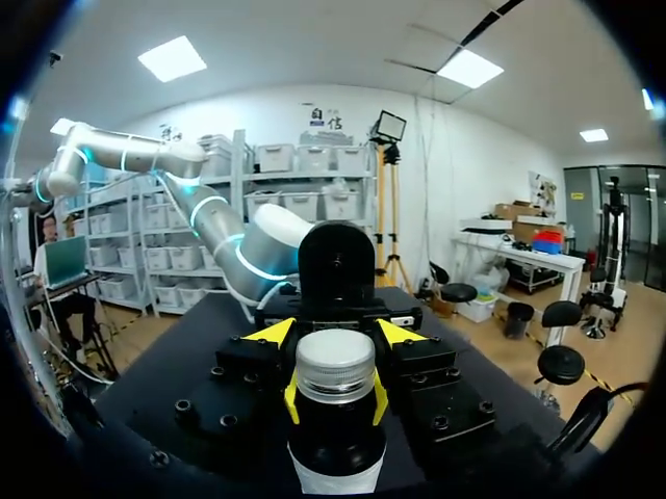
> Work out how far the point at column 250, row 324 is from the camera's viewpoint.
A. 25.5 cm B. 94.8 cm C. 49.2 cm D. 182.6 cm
C. 49.2 cm
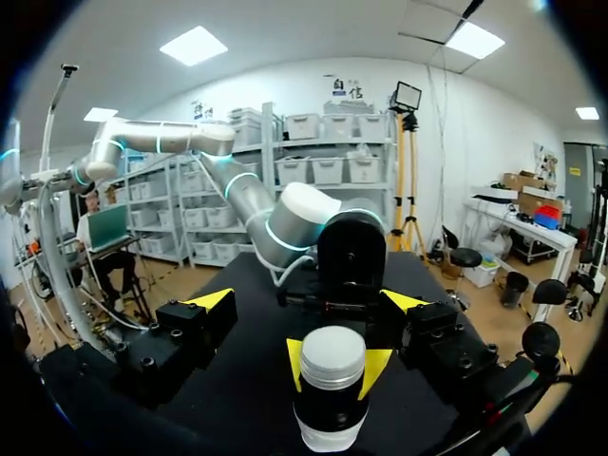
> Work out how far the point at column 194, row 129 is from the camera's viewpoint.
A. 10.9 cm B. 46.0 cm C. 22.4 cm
B. 46.0 cm
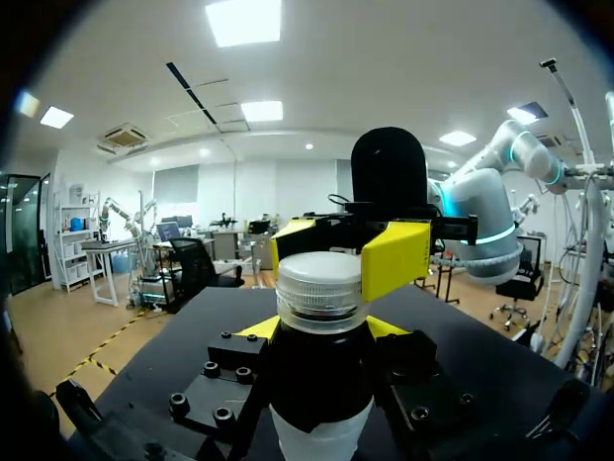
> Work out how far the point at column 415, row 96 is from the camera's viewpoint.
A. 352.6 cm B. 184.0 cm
B. 184.0 cm
